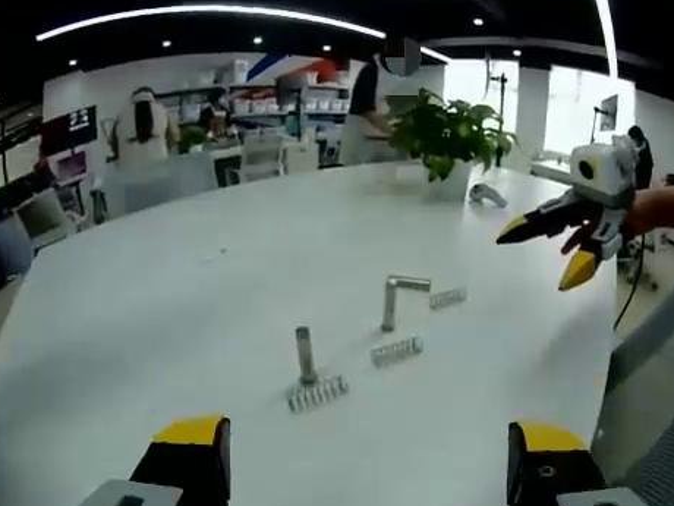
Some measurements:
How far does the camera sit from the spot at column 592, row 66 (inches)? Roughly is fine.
118 inches
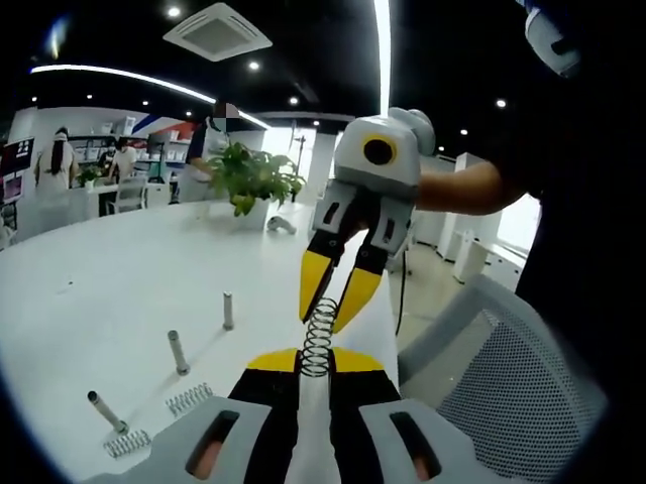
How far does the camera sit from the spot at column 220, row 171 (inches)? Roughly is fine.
28 inches
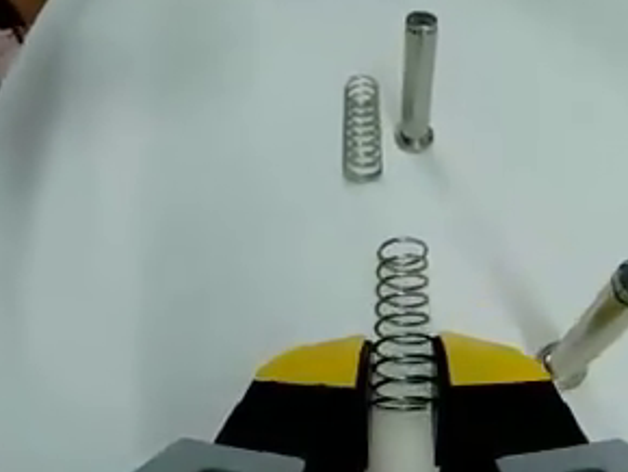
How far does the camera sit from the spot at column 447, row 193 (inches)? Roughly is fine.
7 inches
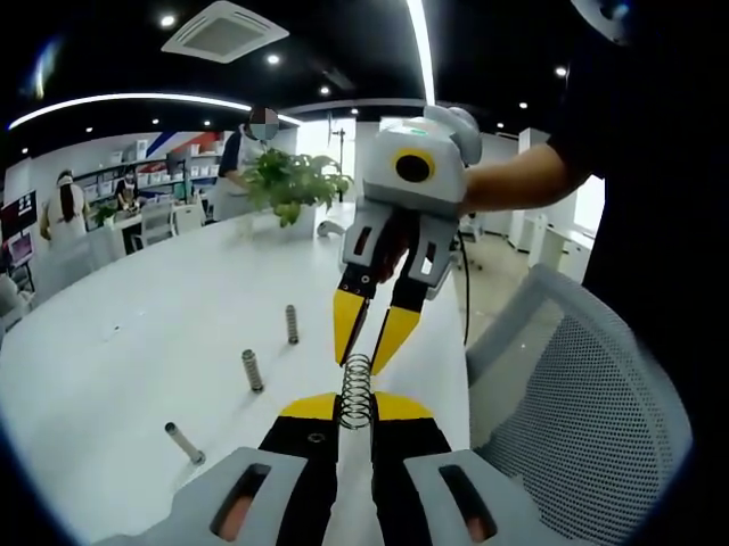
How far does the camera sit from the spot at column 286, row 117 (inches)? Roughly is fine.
180 inches
